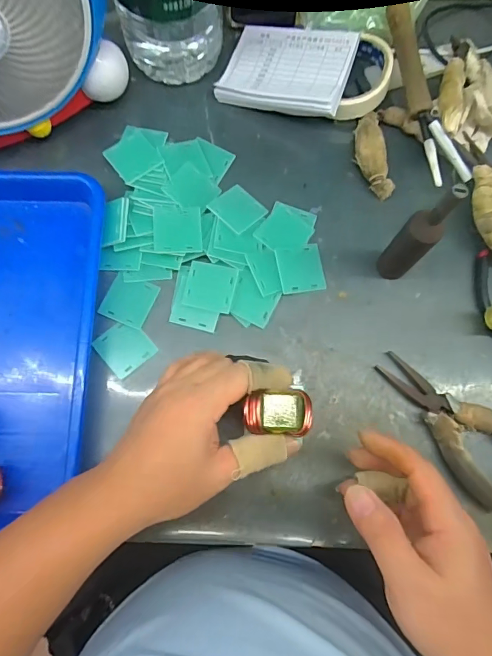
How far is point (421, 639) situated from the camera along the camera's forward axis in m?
0.254

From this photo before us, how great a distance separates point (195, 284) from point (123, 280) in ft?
0.235

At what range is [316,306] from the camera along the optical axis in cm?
42.5

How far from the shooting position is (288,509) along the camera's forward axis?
378mm

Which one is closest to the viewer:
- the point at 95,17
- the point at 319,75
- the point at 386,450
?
the point at 386,450

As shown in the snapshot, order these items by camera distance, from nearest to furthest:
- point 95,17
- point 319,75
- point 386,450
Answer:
point 386,450, point 95,17, point 319,75

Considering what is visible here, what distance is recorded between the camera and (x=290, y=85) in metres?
0.447

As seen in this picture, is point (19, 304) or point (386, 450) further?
point (19, 304)

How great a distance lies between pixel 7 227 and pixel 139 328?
6.78 inches

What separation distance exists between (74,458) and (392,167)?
1.392 ft

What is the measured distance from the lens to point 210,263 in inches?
16.47

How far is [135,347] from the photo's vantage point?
1.338ft

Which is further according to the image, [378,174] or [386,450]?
[378,174]

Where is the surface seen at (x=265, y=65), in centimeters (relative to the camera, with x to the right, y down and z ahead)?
(2.1, -28.1, 46.1)

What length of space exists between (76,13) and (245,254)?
0.249 m

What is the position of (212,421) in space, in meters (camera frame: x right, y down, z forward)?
(-0.023, 0.064, 0.293)

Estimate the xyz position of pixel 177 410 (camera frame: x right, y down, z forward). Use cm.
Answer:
(-4.6, 5.6, 29.1)

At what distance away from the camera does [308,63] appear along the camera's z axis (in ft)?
1.473

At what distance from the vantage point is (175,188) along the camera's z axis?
43.1 cm

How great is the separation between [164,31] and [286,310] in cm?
30.0

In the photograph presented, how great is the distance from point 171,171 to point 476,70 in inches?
13.25

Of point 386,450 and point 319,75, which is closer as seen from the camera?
point 386,450

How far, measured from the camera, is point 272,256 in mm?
421
